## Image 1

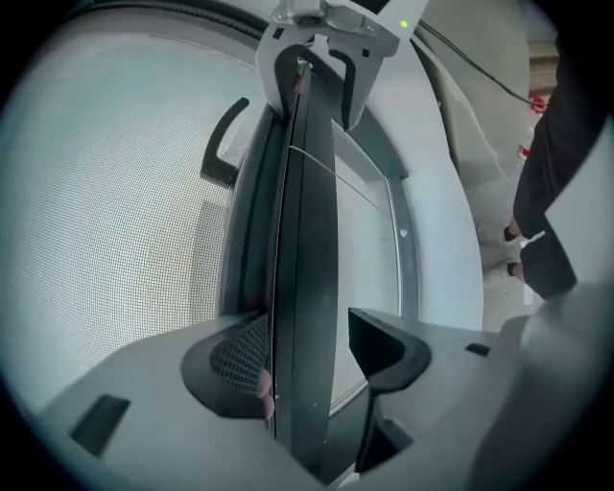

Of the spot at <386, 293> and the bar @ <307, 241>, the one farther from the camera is the spot at <386, 293>.
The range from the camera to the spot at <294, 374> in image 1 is 104 mm.
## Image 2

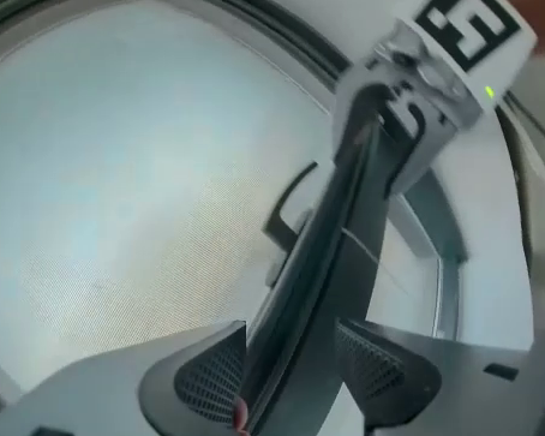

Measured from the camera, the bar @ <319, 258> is 172 mm away.
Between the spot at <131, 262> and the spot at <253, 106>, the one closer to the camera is the spot at <131, 262>.
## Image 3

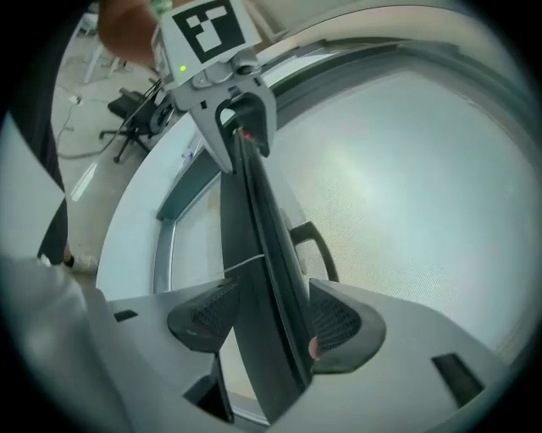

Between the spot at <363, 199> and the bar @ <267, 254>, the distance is 178 mm.
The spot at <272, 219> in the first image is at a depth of 122 mm.
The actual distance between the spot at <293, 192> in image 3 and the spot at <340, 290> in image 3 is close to 217 mm.
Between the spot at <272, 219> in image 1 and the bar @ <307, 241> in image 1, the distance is 40 mm.
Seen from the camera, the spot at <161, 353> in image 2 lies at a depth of 57 mm.
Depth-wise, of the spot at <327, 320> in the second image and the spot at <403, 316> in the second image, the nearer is the spot at <327, 320> in the second image.
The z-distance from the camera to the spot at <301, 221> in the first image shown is 139 mm.
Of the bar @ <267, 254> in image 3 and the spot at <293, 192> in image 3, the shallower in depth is the bar @ <267, 254> in image 3.
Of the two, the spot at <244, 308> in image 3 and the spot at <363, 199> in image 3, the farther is the spot at <363, 199> in image 3.
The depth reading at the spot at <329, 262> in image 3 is 152 mm.
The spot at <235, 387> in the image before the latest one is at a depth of 86 mm.
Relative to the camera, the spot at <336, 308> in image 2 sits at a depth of 163 mm.
